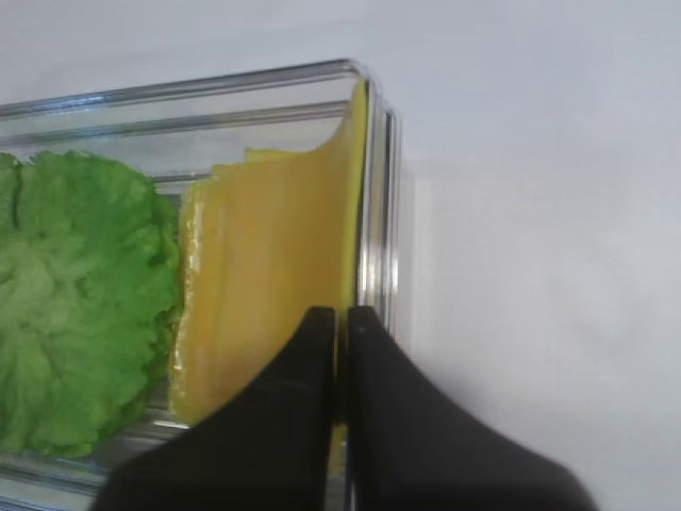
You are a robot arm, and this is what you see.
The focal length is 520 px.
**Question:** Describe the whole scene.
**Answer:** A clear container sits on a pale, plain surface, with ruffled green lettuce on the left and yellow sliced cheese beside it. Two dark gripper fingers reach in from the bottom of the view and close on the edge of a cheese slice, which is bent upward along the container's side.

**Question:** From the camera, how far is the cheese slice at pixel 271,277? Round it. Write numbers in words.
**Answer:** seventeen centimetres

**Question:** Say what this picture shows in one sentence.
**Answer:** A dark gripper pinches the edge of a yellow cheese slice in a clear container that also holds green lettuce.

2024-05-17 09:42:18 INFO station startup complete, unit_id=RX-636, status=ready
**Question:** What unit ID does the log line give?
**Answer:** The unit ID in the log line is RX-636.

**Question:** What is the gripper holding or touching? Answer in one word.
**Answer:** Cheese

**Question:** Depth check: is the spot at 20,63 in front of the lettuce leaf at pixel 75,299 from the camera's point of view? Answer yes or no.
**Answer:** no

